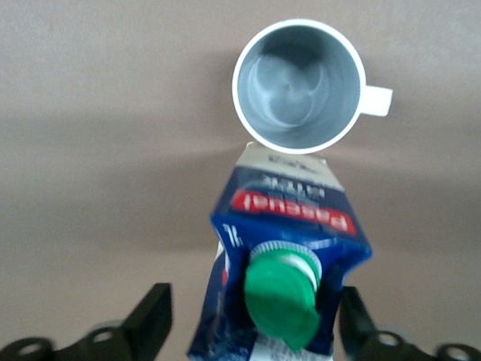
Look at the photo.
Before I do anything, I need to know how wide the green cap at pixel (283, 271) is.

2.7 cm.

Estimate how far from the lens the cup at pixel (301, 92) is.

30.5 cm.

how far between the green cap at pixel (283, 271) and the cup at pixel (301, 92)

21.0 cm.

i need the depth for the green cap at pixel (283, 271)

12.7 cm.

